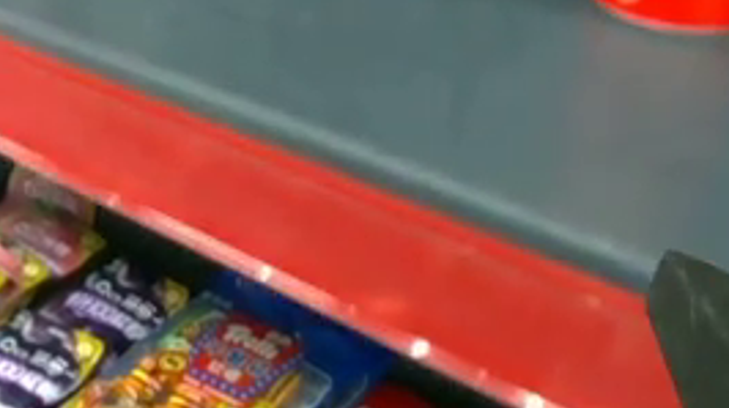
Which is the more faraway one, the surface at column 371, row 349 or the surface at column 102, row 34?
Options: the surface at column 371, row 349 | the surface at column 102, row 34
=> the surface at column 371, row 349
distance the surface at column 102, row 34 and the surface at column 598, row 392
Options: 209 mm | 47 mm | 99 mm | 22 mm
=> 209 mm
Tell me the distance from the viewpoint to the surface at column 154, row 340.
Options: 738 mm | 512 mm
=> 738 mm
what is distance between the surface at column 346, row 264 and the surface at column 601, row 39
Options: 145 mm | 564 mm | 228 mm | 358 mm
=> 145 mm
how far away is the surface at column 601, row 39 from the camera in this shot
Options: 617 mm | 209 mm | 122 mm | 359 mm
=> 359 mm
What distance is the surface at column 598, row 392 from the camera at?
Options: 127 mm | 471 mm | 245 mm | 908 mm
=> 245 mm
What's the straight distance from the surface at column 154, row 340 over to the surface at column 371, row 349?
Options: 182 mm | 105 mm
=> 182 mm
